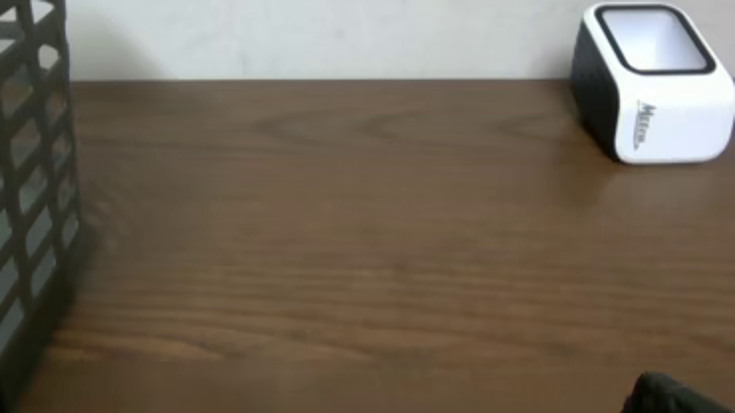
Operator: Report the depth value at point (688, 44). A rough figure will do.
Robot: 51 centimetres.
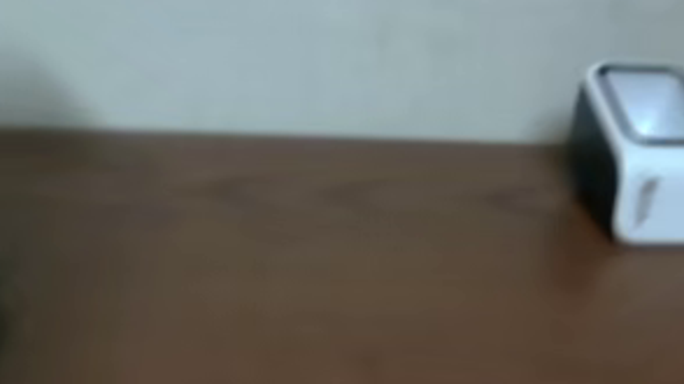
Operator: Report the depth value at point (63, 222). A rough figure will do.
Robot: 48 centimetres.
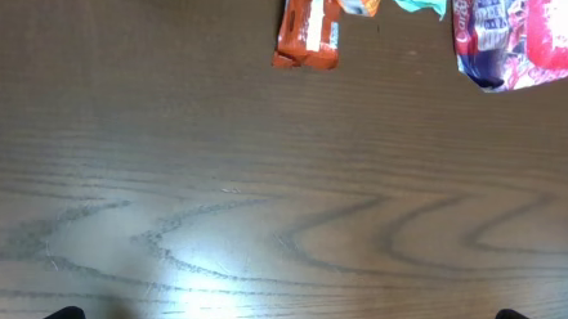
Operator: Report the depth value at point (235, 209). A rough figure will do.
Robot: 35 centimetres.
